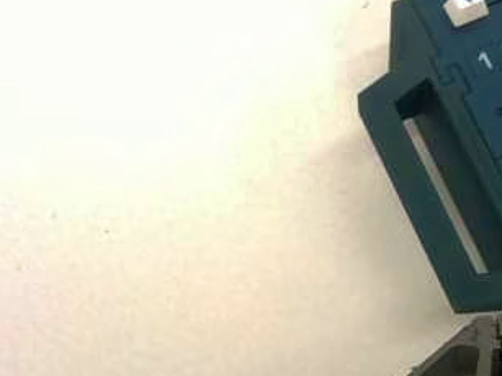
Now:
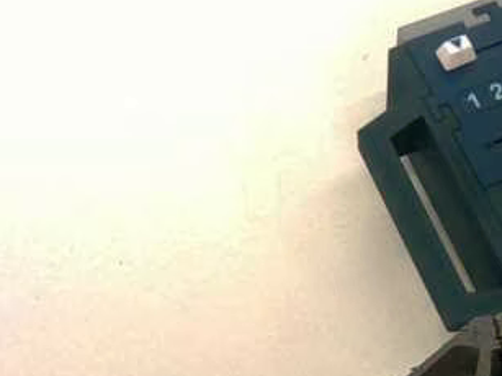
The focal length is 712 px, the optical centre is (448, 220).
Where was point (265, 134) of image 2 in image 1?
[259, 92]
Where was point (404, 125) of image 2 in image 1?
[409, 87]
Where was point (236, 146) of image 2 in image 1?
[227, 104]
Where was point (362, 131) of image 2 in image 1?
[363, 94]
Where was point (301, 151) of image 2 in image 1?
[298, 110]
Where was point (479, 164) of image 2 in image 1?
[491, 132]
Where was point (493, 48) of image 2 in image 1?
out of view
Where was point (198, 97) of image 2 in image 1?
[186, 50]
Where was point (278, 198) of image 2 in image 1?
[274, 162]
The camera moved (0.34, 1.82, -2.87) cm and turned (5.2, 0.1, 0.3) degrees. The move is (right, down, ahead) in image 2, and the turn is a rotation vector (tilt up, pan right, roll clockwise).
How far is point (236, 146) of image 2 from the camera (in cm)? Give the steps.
In image 1: (227, 104)
Lens distortion: small
Corrected for the turn = (227, 104) rotated by (-5.2, -0.1, -0.3) degrees = (228, 171)
Parallax in y = 171 - 146 = 25 px
Pixels from centre = 171 - 220 = -49 px
Depth = (focal length × move down - pixels from centre × move ahead) / parallax = (712 × 1.82 - (-49) × (-2.87)) / 25 = (1295.84 - 140.63) / 25 = 1155.21 / 25 = 46.2 cm
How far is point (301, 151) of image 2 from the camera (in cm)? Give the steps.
In image 1: (298, 110)
Lens distortion: small
Corrected for the turn = (298, 110) rotated by (-5.2, -0.1, -0.3) degrees = (298, 176)
Parallax in y = 176 - 151 = 25 px
Pixels from centre = 176 - 220 = -44 px
Depth = (focal length × move down - pixels from centre × move ahead) / parallax = (712 × 1.82 - (-44) × (-2.87)) / 25 = (1295.84 - 126.28) / 25 = 1169.56 / 25 = 46.8 cm
